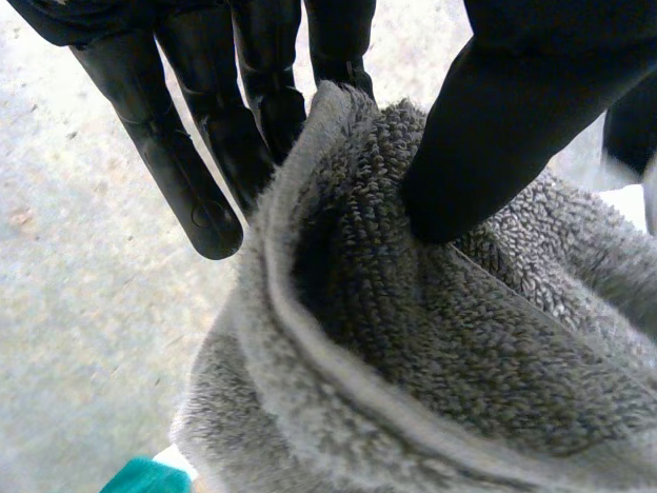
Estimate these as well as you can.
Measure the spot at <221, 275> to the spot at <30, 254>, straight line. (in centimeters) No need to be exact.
Approximately 27 centimeters.

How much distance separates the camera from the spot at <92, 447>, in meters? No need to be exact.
The spot at <92, 447> sits about 0.61 meters away.

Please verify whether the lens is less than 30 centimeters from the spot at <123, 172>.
no

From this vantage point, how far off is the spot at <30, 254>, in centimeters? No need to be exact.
Approximately 59 centimeters.

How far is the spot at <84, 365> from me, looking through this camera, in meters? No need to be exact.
Roughly 0.61 meters from the viewpoint.

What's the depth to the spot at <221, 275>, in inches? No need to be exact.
It's 27 inches away.

